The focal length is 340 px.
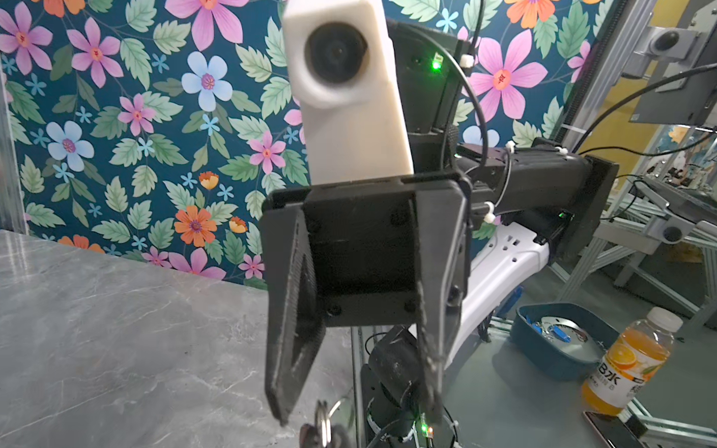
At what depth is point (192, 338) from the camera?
51.3cm

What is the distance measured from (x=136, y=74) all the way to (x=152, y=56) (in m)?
0.04

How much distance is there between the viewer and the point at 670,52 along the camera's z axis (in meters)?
0.59

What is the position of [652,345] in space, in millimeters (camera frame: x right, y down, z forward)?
(479, 190, 593)

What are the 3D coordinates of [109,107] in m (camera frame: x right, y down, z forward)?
(-0.456, -0.199, 0.601)

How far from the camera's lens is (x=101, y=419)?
1.201 feet

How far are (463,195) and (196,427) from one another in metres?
0.43

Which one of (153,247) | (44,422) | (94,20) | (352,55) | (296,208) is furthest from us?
(153,247)

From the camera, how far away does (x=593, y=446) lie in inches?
22.22

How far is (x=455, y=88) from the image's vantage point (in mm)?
234

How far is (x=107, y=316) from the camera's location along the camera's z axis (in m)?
0.50

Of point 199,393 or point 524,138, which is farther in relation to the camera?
point 524,138

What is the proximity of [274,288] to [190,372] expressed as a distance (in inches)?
17.20

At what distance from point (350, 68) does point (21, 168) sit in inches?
32.73

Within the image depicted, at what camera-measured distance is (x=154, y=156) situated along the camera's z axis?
0.64m

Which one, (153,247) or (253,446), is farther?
(153,247)

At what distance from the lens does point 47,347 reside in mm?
422

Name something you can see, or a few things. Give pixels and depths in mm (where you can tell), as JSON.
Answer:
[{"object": "blue tray", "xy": [557, 338]}, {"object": "orange drink bottle", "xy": [629, 365], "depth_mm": 606}, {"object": "small silvery split ring", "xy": [324, 424]}]
